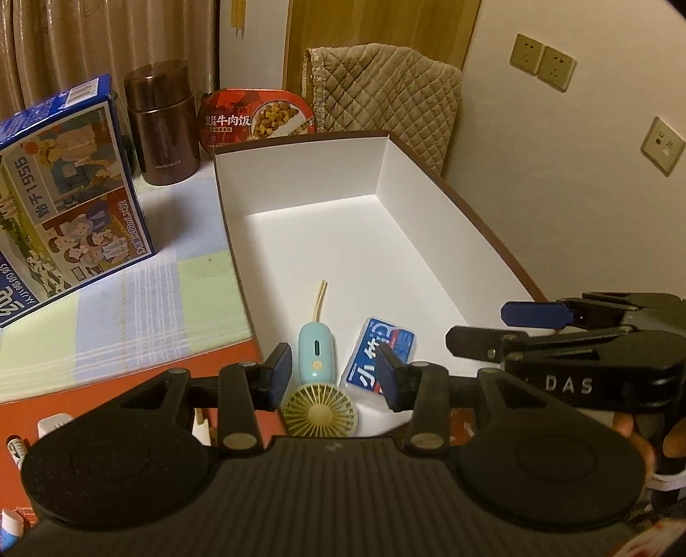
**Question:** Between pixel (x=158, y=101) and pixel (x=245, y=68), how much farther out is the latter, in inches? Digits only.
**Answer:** 16.0

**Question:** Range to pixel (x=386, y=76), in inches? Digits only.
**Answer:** 22.8

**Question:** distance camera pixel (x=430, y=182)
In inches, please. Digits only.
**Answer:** 14.4

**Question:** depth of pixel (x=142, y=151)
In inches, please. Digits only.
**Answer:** 16.5

